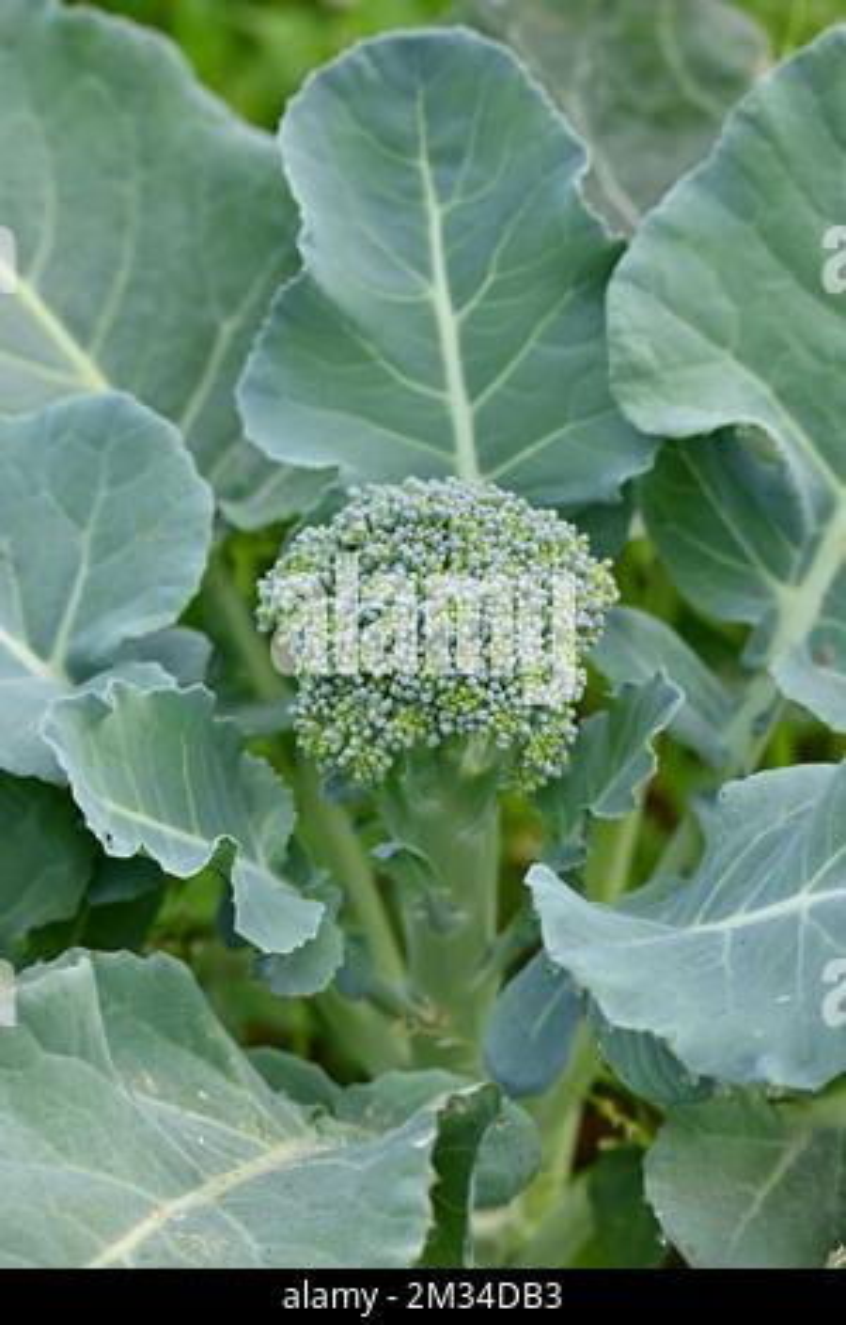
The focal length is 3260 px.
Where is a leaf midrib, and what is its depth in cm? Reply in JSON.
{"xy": [446, 319], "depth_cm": 93.2}
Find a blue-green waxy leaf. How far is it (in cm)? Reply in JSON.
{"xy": [438, 280], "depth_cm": 93.3}
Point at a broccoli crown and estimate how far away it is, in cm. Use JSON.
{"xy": [435, 627], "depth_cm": 83.2}
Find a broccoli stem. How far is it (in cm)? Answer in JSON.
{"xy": [449, 897], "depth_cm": 90.0}
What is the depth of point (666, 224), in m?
0.909
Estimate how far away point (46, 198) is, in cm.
99.0
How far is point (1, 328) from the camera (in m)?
0.979
